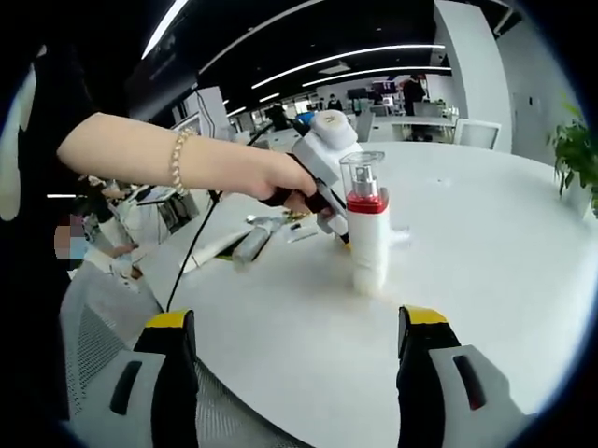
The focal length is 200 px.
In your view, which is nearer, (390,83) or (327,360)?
(327,360)

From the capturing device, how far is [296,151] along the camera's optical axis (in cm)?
21.9

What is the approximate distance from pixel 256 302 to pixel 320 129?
242mm

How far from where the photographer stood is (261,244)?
37.1cm

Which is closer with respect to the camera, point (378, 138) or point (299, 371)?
point (299, 371)

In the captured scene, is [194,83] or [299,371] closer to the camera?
[299,371]

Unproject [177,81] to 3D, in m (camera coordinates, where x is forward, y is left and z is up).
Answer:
(0.469, 0.419, 0.509)

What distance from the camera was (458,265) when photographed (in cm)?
20.9

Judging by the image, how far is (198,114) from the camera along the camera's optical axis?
63.1cm

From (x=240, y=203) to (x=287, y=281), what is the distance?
1.374 ft

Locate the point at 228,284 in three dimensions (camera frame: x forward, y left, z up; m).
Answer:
(0.313, 0.115, -0.102)

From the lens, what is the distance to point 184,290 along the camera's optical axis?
322 millimetres

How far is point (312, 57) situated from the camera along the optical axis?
3583 millimetres

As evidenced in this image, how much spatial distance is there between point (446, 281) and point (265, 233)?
0.322 meters

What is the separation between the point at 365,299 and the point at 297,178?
0.551 feet

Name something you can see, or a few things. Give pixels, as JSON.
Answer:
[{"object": "mesh chair", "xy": [93, 345]}]

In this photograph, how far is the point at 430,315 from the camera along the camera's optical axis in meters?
0.077

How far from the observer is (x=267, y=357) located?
7.38 inches
